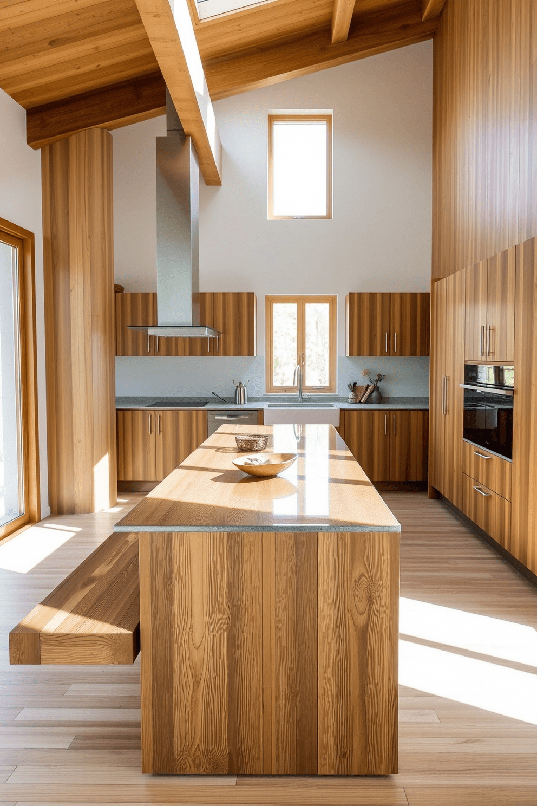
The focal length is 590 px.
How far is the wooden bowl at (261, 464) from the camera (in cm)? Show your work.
Edge pixels: (232, 460), (297, 458)
Real span ≈ 26.5 cm
Span in the image = √((297 − 232)² + (460 − 458)²) = 65 px
Distance from the camera = focal length × real span / span in the image = 590 × 26.5 / 65 = 240.5 cm
